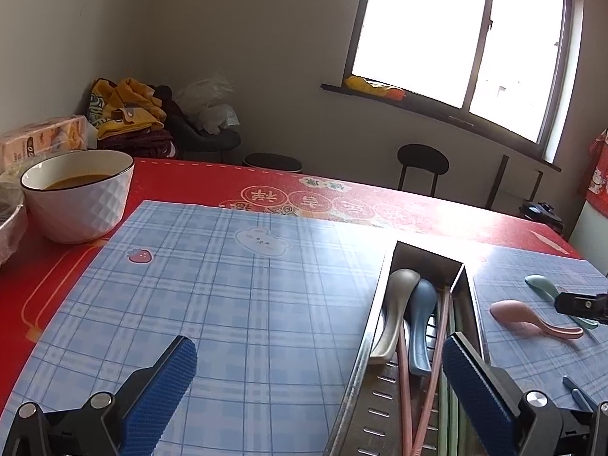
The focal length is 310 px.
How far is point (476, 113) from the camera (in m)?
1.395
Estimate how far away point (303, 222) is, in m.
0.406
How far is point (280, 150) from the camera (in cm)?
123.9
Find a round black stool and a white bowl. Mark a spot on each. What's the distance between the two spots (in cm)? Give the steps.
Round black stool: pixel (263, 159), depth: about 114.4 cm
White bowl: pixel (72, 215), depth: about 22.9 cm
Gap in the image plane: about 31.6 cm
Depth gap = 114.4 - 22.9 = 91.5 cm
Distance = sqrt(gap in the image plane^2 + depth gap^2) = sqrt(31.6^2 + 91.5^2) = 96.8 cm
